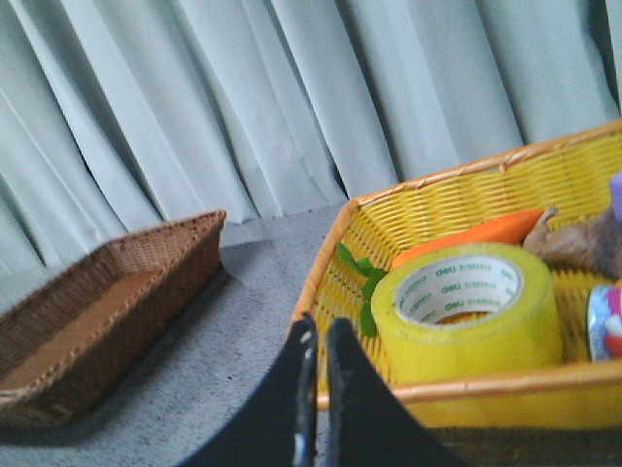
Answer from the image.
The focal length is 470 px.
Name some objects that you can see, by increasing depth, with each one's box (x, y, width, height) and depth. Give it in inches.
yellow tape roll: [371, 242, 192, 140], 14.0 in
orange carrot: [391, 209, 153, 60], 15.3 in
yellow basket: [294, 120, 328, 309], 16.2 in
brown basket: [0, 210, 225, 216], 22.2 in
gray curtain: [0, 0, 622, 309], 30.0 in

